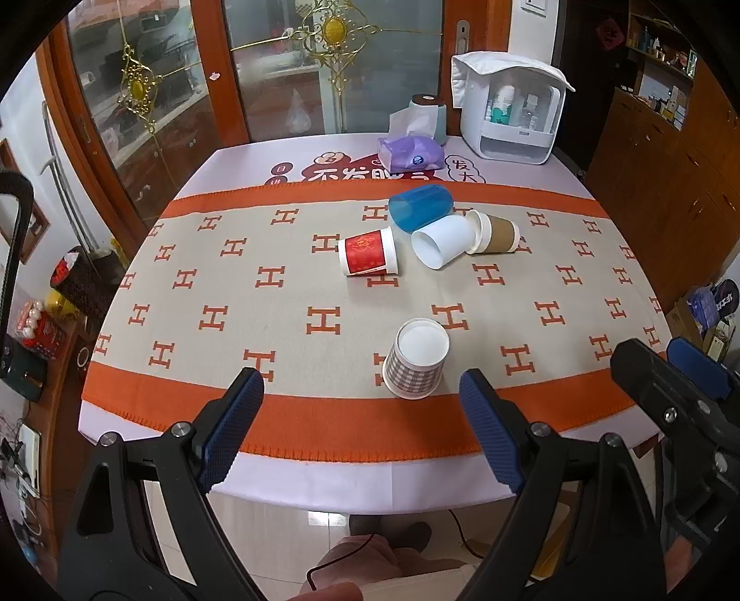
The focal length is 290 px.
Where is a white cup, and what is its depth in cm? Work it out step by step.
Pixel: (445, 238)
Endpoints: (433, 222), (454, 257)
Apparent size = √((454 − 433)² + (257 − 222)²) = 41 px
Real size ≈ 6.4 cm
Distance = focal length × real size ÷ apparent size = 290 × 6.4 ÷ 41 = 45.3 cm
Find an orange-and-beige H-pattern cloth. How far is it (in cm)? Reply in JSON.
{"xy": [235, 280], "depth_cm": 45.0}
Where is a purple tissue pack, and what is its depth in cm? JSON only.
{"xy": [412, 153], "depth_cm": 59.9}
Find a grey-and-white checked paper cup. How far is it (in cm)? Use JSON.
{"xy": [415, 362], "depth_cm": 27.0}
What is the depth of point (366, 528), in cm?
73.1
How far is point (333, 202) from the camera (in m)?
0.564
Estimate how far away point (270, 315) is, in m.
0.407
